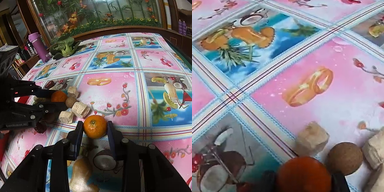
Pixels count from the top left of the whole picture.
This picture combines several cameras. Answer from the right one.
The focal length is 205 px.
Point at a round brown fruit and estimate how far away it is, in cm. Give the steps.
Location: (344, 158)
Edge pixels: (327, 154), (363, 162)
Span in pixels = √((363 − 327)² + (162 − 154)²) = 37 px
Real span ≈ 2.3 cm
Depth = focal length × real span ÷ span in pixels = 205 × 2.3 ÷ 37 = 12.7 cm
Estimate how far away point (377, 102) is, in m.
0.160
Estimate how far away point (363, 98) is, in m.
0.162
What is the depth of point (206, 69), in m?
0.187
